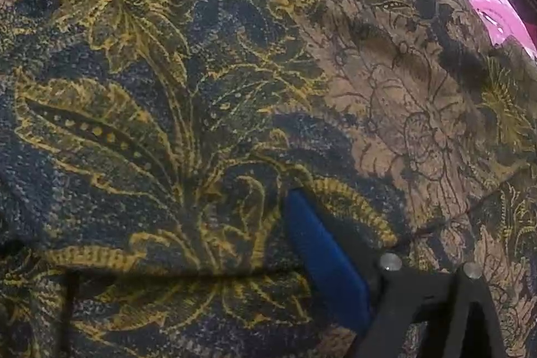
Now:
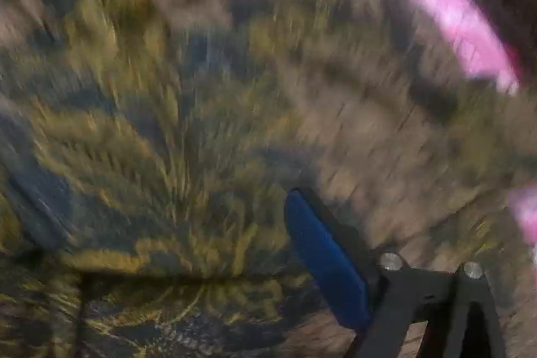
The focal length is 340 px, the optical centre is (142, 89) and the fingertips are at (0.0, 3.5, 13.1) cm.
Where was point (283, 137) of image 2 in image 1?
[309, 106]
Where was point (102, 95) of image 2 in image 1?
[96, 61]
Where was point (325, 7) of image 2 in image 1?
out of view
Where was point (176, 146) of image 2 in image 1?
[183, 117]
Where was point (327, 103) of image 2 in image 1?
[355, 68]
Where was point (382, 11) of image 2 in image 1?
out of view
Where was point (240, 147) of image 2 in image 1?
[259, 117]
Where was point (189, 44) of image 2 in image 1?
[198, 6]
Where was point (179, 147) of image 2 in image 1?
[187, 117]
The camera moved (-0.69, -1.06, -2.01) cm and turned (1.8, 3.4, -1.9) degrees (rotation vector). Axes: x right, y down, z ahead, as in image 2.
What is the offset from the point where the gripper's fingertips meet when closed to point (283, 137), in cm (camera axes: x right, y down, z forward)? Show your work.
In image 1: (309, 106)
Lens distortion: too large to triangulate
Depth by eye ≈ 16.2 cm
Right of the camera ≈ 7.2 cm
Down from the camera ≈ 2.5 cm
From the fingertips = (right, down, depth) - fingertips = (7.2, 2.5, 16.2) - (0.0, 3.5, 13.1) = (7.2, -1.0, 3.1) cm
Is that point where the fingertips would close? no
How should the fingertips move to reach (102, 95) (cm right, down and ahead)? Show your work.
In image 1: (96, 61)
Lens distortion: small
With the camera's turn undone = (96, 61) rotated by (-1.8, -3.4, 1.9) degrees = (76, 70)
Shift in x = 76 - 102 = -26 px
Pixels from centre = 76 - 142 = -66 px
Depth = (focal length × move right - pixels from centre × move ahead) / shift = (340 × (-0.69) - (-66) × (-2.01)) / (-26) = (-234.6 - 132.66) / (-26) = -367.26 / (-26) = 14.1 cm
Right of the camera = (x - centre x) × depth / focal length = (102 - 142) × 14.1 / 340 = -1.7 cm
Down from the camera = (y - centre y) × depth / focal length = (95 - 89) × 14.1 / 340 = 0.2 cm
From the fingertips = (right, down, depth) - fingertips = (-1.7, 0.2, 14.1) - (0.0, 3.5, 13.1) = (-1.7, -3.3, 1.0) cm
Is that point where the fingertips would close? no
